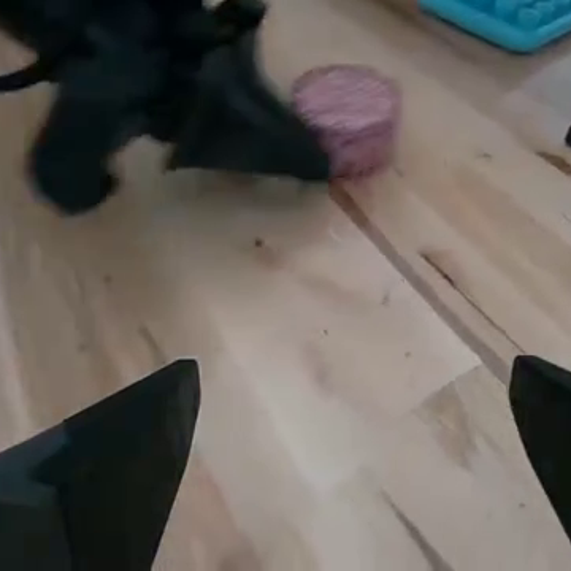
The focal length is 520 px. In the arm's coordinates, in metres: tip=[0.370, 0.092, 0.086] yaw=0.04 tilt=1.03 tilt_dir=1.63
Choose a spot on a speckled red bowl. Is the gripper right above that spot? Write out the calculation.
Speckled red bowl: at (346, 100)
Going straight down, the gripper lands at: (345, 506)
Error right in the image ≈ 0.009 m
Error up in the image ≈ 0.200 m
Image right, in the arm's axes = (cos(yaw), sin(yaw)) = (cos(0.04), sin(0.04)) = (0.999, 0.040)
Image up, in the arm's axes = (-sin(yaw), cos(yaw)) = (-0.040, 0.999)
Move = error right × image right + error up × image up = 0.009 × (0.999, 0.040) + 0.200 × (-0.040, 0.999) = (0.001, 0.200) m
Target = tip + move = (0.370, 0.092) + (0.001, 0.200) = (0.371, 0.292) m
Length of the move = √(0.001² + 0.200²) = 0.200 m
Lined up (within 0.02 m)? 0.200 ≥ 0.02, so no
